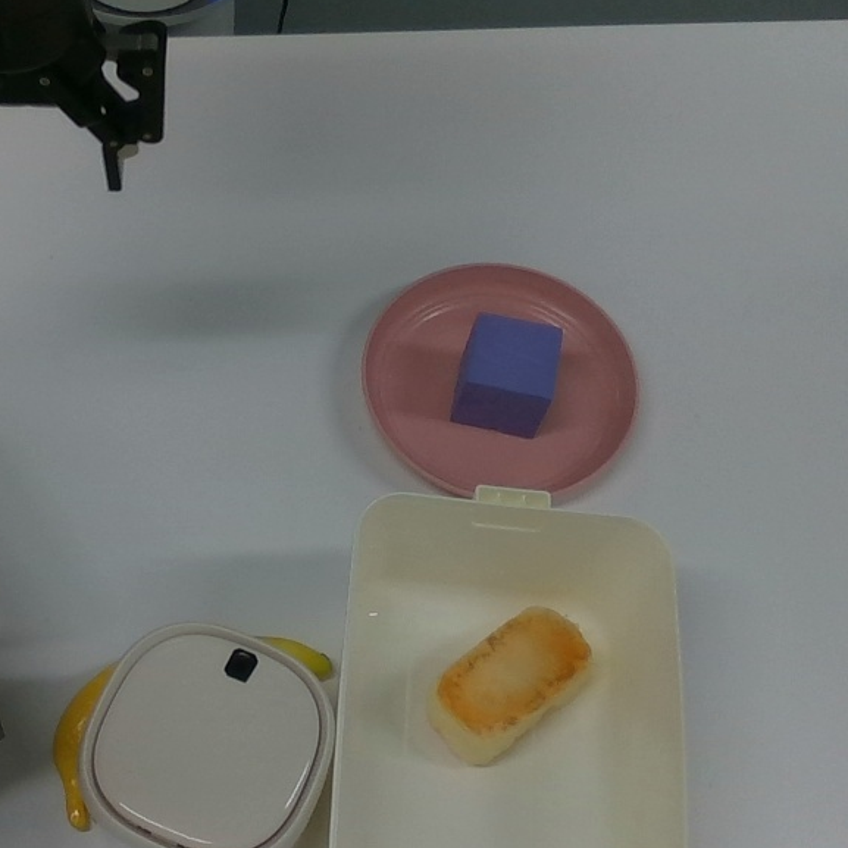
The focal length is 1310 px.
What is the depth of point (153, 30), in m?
0.625
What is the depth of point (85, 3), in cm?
59.2
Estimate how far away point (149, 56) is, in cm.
61.9
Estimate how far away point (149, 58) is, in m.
0.619
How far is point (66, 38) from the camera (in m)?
0.587
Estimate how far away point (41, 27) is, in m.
0.571
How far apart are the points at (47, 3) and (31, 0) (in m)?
0.009
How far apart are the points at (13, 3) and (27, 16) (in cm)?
1.0
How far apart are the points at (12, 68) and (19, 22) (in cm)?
2.8
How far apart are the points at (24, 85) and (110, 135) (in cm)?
5.1
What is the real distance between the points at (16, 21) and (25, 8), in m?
0.007
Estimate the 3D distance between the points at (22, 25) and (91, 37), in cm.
5.4
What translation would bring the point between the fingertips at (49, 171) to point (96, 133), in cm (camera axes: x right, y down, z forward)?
3.2, -0.5, -5.2
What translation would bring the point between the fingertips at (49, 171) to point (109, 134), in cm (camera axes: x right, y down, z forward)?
3.9, -0.5, -5.2
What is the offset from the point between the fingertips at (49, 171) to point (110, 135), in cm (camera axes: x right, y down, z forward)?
3.9, -0.4, -5.2
